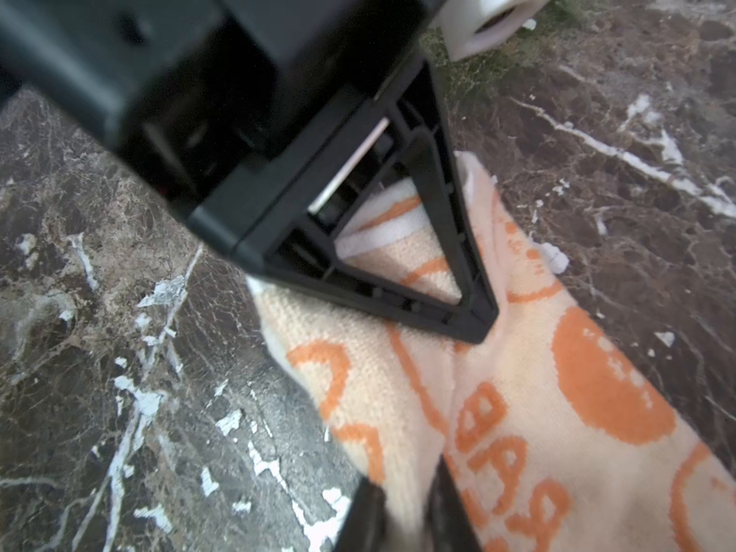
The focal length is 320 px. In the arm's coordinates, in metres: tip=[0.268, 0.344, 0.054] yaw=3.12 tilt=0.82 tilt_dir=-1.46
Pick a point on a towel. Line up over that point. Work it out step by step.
Towel: at (593, 483)
Spot straight below the gripper: (400, 468)
Gap right in the image ≈ 0.064 m
Gap up in the image ≈ -0.009 m
Image right, in the arm's axes = (cos(yaw), sin(yaw)) = (cos(3.12), sin(3.12)) = (-1.000, 0.022)
Image up, in the arm's axes = (-sin(yaw), cos(yaw)) = (-0.022, -1.000)
Move = gap right · image right + gap up · image up = 0.064 · (-1.000, 0.022) + (-0.009) · (-0.022, -1.000) = (-0.064, 0.010) m
New position = tip + move = (0.268, 0.344) + (-0.064, 0.010) = (0.204, 0.354) m
Length of the move = √((-0.064)² + 0.010²) = 0.065 m
Lined up already (within 0.02 m)? 0.065 ≥ 0.02, so no
